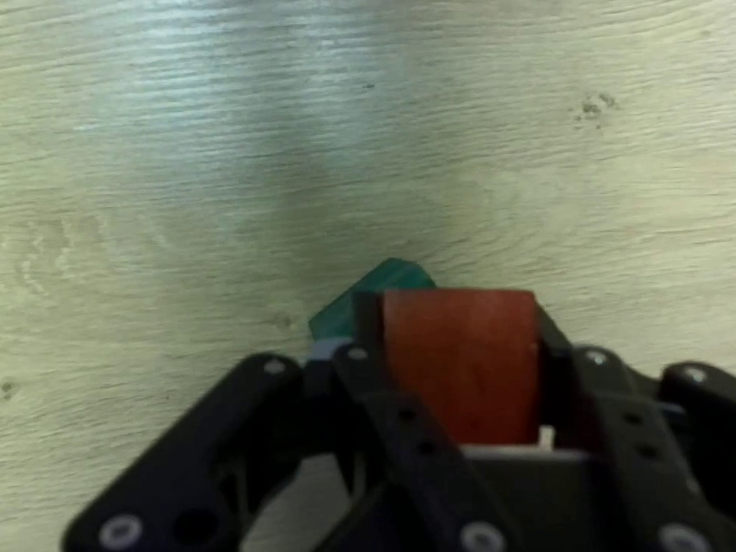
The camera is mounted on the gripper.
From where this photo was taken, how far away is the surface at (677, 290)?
11.7 in
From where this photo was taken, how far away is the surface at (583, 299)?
11.3 in
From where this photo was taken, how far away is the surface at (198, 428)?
3.8 in
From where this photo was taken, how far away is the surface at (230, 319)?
9.9 in
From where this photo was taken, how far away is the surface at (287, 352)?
10.2 in
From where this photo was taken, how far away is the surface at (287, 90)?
9.9 in
